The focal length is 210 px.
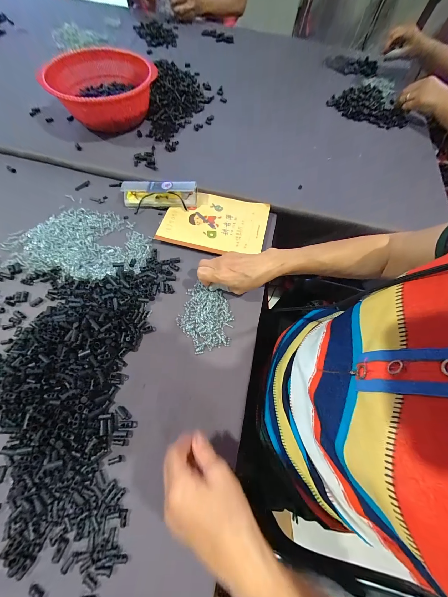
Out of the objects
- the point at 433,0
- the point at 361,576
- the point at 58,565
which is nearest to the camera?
the point at 58,565

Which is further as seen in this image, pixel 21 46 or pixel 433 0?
pixel 433 0

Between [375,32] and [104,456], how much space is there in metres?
2.97

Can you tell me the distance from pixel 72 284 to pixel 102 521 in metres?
0.34

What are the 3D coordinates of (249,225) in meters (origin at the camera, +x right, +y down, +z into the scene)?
(0.053, -0.152, 0.441)

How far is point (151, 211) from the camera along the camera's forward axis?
0.46 meters

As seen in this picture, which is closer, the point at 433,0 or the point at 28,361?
the point at 28,361

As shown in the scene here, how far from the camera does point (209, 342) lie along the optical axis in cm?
34.7

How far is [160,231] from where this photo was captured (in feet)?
1.38

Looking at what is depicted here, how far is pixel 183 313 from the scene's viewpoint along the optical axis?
36.7 cm

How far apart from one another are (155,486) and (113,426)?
0.10 meters

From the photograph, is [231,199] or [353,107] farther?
[353,107]

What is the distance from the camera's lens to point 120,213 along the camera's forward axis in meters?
0.45

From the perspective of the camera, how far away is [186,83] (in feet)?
1.96

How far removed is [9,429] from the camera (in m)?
0.28

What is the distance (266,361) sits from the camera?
0.42 meters

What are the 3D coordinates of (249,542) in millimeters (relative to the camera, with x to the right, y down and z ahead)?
(21, 200, 173)

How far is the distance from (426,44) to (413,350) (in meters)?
1.14

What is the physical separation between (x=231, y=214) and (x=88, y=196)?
1.049 feet

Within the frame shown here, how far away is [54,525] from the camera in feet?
0.83

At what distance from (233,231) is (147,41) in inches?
36.99

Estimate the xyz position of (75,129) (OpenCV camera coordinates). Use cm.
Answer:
(-40.3, -45.9, 57.2)

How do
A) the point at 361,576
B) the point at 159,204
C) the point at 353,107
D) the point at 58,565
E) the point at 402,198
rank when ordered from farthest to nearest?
1. the point at 402,198
2. the point at 353,107
3. the point at 159,204
4. the point at 361,576
5. the point at 58,565
